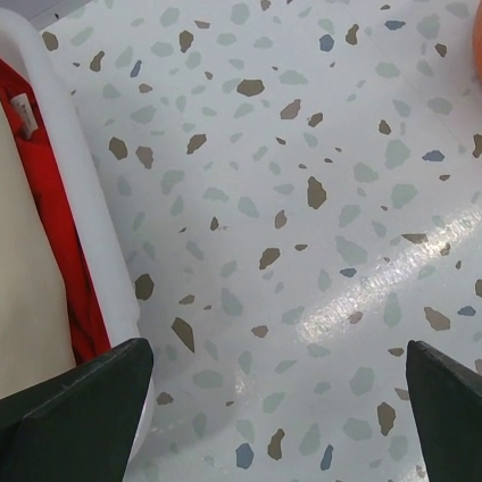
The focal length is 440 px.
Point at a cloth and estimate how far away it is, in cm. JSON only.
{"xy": [91, 343], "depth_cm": 23.9}
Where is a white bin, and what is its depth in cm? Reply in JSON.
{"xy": [2, 33], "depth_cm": 24.2}
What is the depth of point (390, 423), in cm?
28.9
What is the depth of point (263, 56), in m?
0.35
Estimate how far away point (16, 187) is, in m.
0.21
